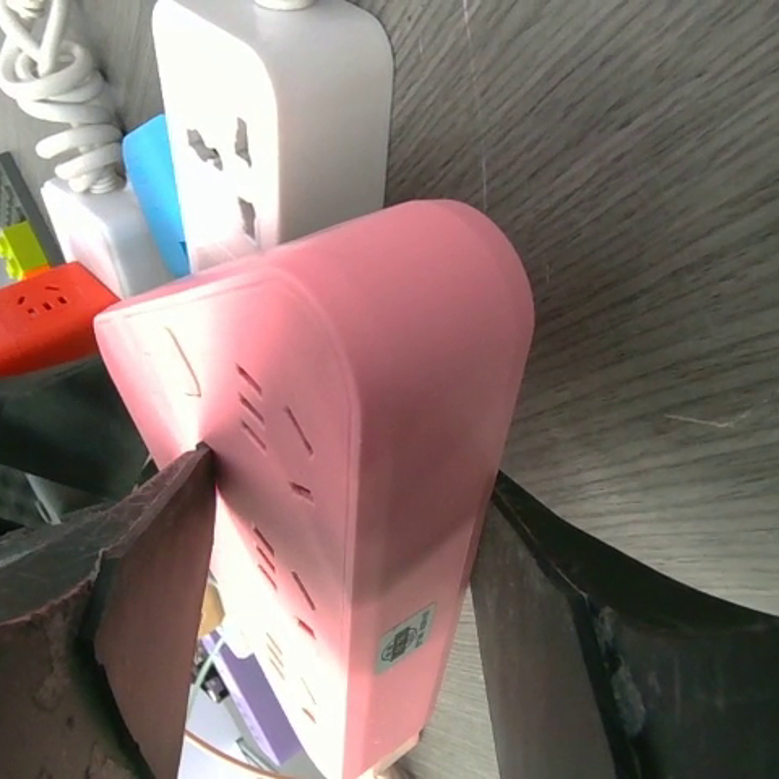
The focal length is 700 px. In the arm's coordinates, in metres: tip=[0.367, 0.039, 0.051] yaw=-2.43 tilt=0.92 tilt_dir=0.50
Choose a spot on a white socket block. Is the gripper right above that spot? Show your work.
White socket block: at (275, 77)
Going straight down, the gripper lands at: (343, 471)
Error right in the picture ≈ -0.036 m
Error up in the picture ≈ 0.070 m
Picture right, in the arm's axes = (cos(yaw), sin(yaw)) = (cos(-2.43), sin(-2.43)) = (-0.757, -0.653)
Picture up, in the arm's axes = (-sin(yaw), cos(yaw)) = (0.653, -0.757)
Move = error right · picture right + error up · picture up = -0.036 · (-0.757, -0.653) + 0.070 · (0.653, -0.757) = (0.073, -0.029) m
Target = tip + move = (0.367, 0.039) + (0.073, -0.029) = (0.440, 0.010) m
Distance to move = √(0.073² + (-0.029)²) = 0.079 m
Lined up (within 0.02 m)? 0.079 ≥ 0.02, so no
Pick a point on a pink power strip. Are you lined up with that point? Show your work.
Pink power strip: at (327, 356)
Going straight down, the gripper lands at: (343, 471)
Error right in the picture ≈ 0.023 m (measured parallel to the ground, though from here the point appears left of the landing spot)
Error up in the picture ≈ 0.054 m
Picture right, in the arm's axes = (cos(yaw), sin(yaw)) = (cos(-2.43), sin(-2.43)) = (-0.757, -0.653)
Picture up, in the arm's axes = (-sin(yaw), cos(yaw)) = (0.653, -0.757)
Move = error right · picture right + error up · picture up = 0.023 · (-0.757, -0.653) + 0.054 · (0.653, -0.757) = (0.018, -0.056) m
Target = tip + move = (0.367, 0.039) + (0.018, -0.056) = (0.385, -0.017) m
Distance to move = √(0.018² + (-0.056)²) = 0.059 m
Lined up (within 0.02 m)? 0.059 ≥ 0.02, so no
